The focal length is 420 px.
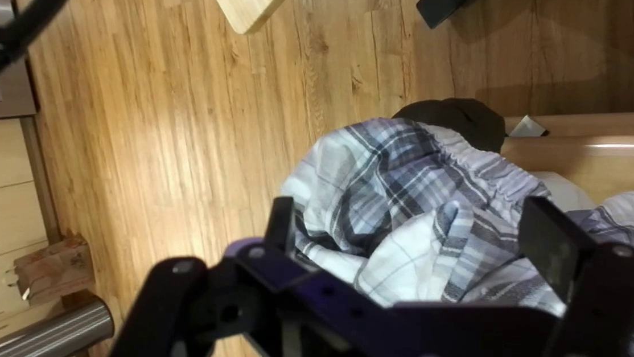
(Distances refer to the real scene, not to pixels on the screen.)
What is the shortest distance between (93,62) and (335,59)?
1382 millimetres

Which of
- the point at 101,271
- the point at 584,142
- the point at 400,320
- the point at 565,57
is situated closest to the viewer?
the point at 400,320

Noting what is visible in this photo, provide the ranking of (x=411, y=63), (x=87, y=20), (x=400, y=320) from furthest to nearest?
(x=87, y=20) > (x=411, y=63) > (x=400, y=320)

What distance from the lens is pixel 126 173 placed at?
2082 mm

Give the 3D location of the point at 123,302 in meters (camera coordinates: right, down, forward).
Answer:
(-1.058, 0.678, 2.344)

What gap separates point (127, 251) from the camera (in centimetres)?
222.1

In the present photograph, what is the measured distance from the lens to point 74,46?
2.16m

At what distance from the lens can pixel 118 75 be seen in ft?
6.46

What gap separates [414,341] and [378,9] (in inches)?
50.25

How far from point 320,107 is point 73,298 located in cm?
214.5

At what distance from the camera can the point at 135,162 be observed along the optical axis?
2.02 meters

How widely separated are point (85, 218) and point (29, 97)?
2.509ft

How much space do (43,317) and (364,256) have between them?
2773mm

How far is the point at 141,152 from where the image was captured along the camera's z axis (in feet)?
6.45

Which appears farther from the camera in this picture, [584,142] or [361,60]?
[361,60]

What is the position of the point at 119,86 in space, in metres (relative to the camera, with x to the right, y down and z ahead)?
(-0.918, -0.429, 1.979)

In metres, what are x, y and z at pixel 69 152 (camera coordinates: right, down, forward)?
(-1.375, -0.144, 2.379)

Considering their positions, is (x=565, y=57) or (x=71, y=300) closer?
(x=565, y=57)

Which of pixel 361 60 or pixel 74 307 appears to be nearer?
pixel 361 60

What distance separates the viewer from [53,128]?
244.1 cm

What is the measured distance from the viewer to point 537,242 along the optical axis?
145mm

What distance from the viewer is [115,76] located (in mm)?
1980

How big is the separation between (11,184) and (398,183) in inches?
107.50
